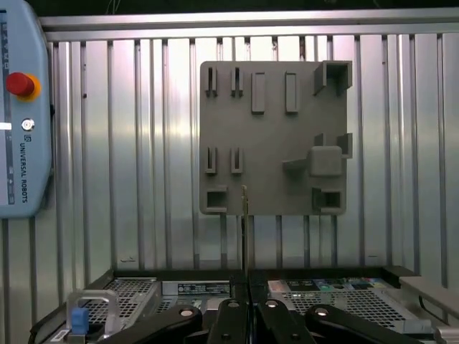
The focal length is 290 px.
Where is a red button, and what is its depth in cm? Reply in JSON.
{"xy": [21, 85], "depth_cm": 35.6}
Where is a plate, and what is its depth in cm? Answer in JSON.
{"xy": [272, 137], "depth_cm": 40.0}
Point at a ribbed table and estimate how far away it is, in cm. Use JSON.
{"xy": [130, 216], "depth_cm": 40.8}
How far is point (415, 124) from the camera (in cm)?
40.7
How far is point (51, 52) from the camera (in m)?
0.408
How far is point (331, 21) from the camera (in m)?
0.410
